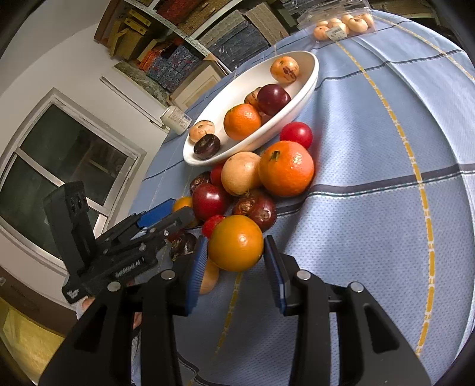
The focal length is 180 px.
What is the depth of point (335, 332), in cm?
7.2
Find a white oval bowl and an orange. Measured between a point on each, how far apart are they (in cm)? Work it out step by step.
White oval bowl: at (256, 77), depth ≈ 30.7 cm
Orange: at (286, 165), depth ≈ 12.5 cm
Gap in the image plane ≈ 21.5 cm
Depth gap = 30.7 − 12.5 = 18.2 cm
Distance = √(gap in the image plane² + depth gap²) = √(21.5² + 18.2²) = 28.2 cm
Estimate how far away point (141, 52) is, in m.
1.17
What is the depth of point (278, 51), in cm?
37.6
